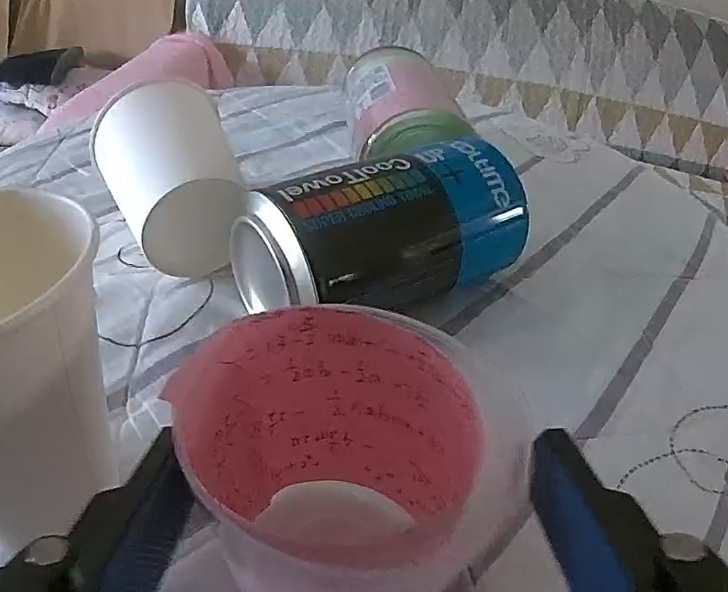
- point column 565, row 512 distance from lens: 9 centimeters
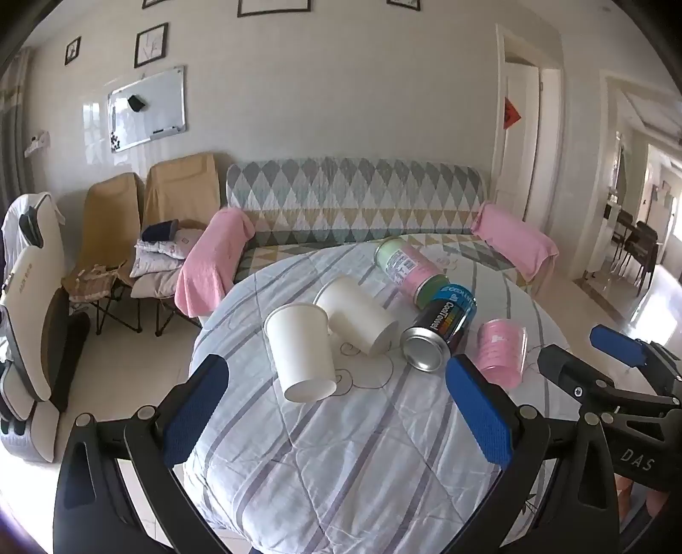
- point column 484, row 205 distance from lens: 144 centimeters
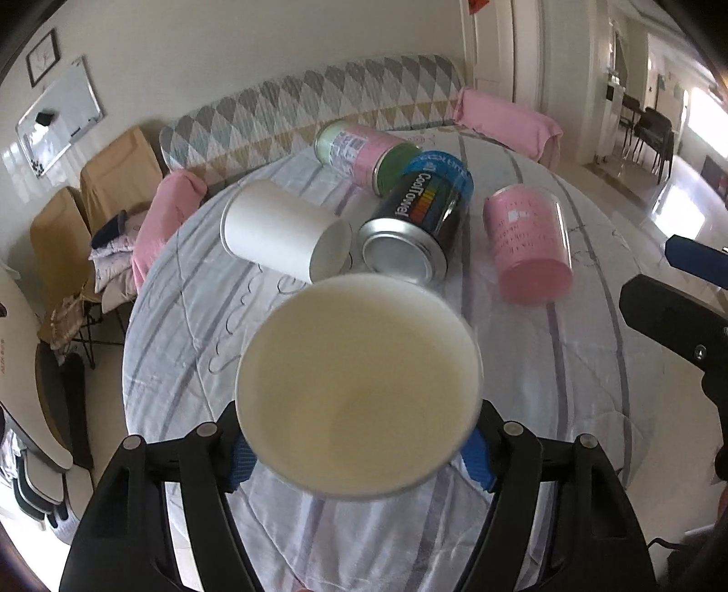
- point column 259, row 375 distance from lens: 8 centimeters
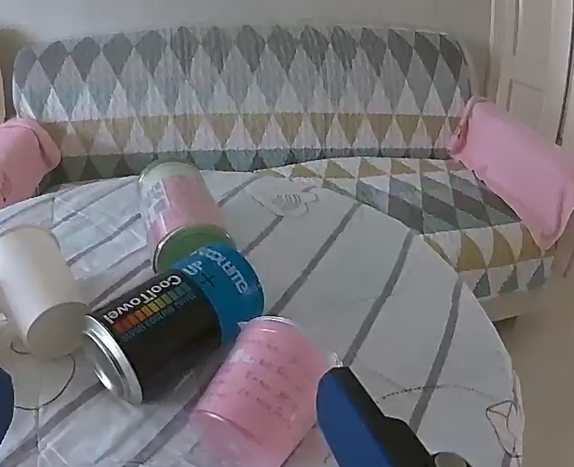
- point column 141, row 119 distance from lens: 130 centimeters
